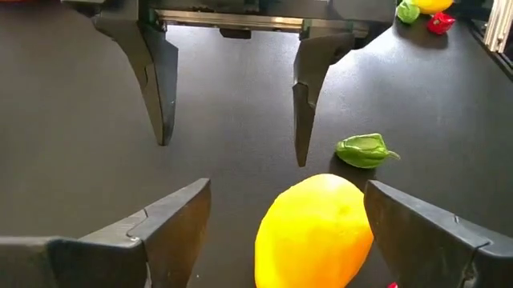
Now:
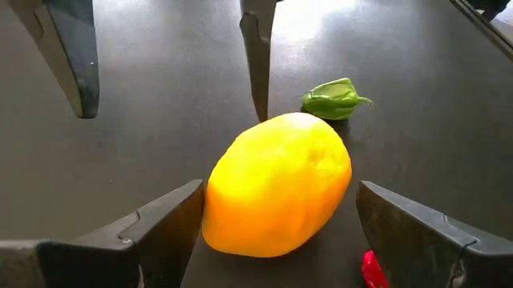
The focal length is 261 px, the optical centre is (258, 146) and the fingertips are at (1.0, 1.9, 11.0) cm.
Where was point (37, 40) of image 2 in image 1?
[142, 87]
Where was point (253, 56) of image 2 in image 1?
[300, 117]
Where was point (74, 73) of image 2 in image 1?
[162, 113]
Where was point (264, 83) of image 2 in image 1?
[307, 139]
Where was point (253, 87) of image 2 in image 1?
[297, 140]
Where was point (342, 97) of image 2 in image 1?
[372, 150]
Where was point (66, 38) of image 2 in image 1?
[161, 86]
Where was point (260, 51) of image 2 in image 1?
[307, 113]
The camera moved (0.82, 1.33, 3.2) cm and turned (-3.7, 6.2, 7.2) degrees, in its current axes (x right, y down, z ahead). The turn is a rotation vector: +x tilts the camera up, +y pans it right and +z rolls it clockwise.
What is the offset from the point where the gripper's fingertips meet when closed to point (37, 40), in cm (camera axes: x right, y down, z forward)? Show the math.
Match in image 1: (142, 87)
Lens distortion: small
Without the rotation = (142, 87) rotated by (3.7, -6.2, -7.2) degrees = (96, 83)
Parallax in x = 96 - 37 = 59 px
Pixels from centre = 96 - 258 = -162 px
Depth = (focal length · move right - pixels from centre · move ahead) / parallax = (261 · 0.82 - (-162) · 3.2) / 59 = (214.02 - (-518.4)) / 59 = 732.42 / 59 = 12.4 cm
Right of the camera ≈ -10.7 cm
Down from the camera ≈ -5.1 cm
From the fingertips = (right, down, depth) - fingertips = (-10.7, -5.1, 12.4) - (1.0, 1.9, 11.0) = (-11.7, -7.0, 1.4) cm
Between the fingers? no
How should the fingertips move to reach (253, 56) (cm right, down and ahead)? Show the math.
Match in image 1: (300, 117)
Lens distortion: small
Without the rotation = (300, 117) rotated by (3.7, -6.2, -7.2) degrees = (267, 97)
Parallax in y = 97 - 56 = 41 px
Pixels from centre = 97 - 146 = -49 px
Depth = (focal length · move down - pixels from centre · move ahead) / parallax = (261 · 1.33 - (-49) · 3.2) / 41 = (347.13 - (-156.8)) / 41 = 503.93 / 41 = 12.3 cm
Right of the camera = (x - centre x) · depth / focal length = (253 - 258) · 12.3 / 261 = -0.2 cm
Down from the camera = (y - centre y) · depth / focal length = (56 - 146) · 12.3 / 261 = -4.2 cm
From the fingertips = (right, down, depth) - fingertips = (-0.2, -4.2, 12.3) - (1.0, 1.9, 11.0) = (-1.2, -6.1, 1.3) cm
Between the fingers? no
